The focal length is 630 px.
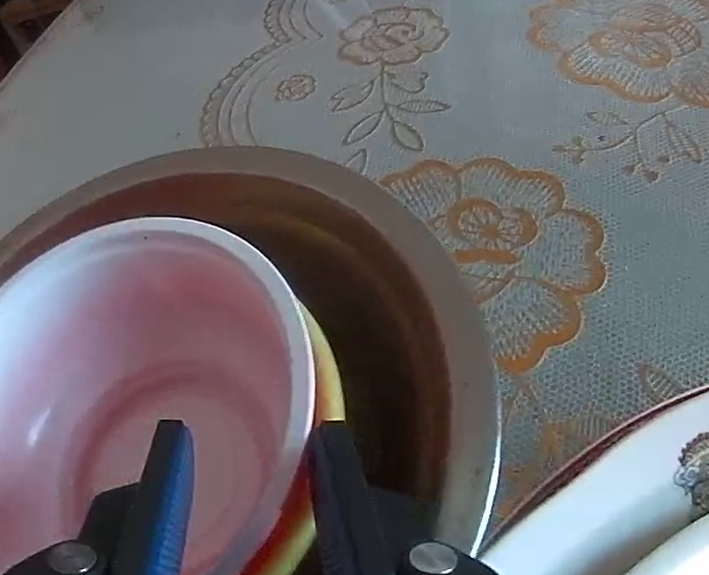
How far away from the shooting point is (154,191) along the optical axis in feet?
0.586

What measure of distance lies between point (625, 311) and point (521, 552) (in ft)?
0.313

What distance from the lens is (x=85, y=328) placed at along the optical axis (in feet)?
0.532

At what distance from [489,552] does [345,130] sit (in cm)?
18.6

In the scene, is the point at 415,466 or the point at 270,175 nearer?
the point at 415,466

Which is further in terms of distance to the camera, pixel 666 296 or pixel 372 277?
pixel 666 296

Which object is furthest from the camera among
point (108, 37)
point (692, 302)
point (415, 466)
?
point (108, 37)

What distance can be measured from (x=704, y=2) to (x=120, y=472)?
32.7cm

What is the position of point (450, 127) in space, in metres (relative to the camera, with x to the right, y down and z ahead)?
(0.039, -0.063, 0.241)

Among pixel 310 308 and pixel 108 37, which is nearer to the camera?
pixel 310 308

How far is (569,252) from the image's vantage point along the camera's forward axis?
7.67 inches

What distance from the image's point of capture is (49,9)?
1.637 m

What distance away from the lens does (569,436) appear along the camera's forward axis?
0.161 meters

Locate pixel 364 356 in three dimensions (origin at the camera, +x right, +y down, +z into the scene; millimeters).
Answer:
(3, 16, 146)

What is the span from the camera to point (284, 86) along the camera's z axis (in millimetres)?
282

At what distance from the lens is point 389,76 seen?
0.883 feet

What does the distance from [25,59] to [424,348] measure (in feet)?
1.335

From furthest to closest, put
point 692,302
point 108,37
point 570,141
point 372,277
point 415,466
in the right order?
point 108,37
point 570,141
point 692,302
point 372,277
point 415,466

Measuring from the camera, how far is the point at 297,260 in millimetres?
163

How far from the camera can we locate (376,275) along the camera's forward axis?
149mm

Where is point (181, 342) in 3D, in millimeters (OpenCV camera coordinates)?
(-45, 15, 159)

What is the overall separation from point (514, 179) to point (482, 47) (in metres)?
0.086

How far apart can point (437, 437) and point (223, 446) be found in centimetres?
5.8
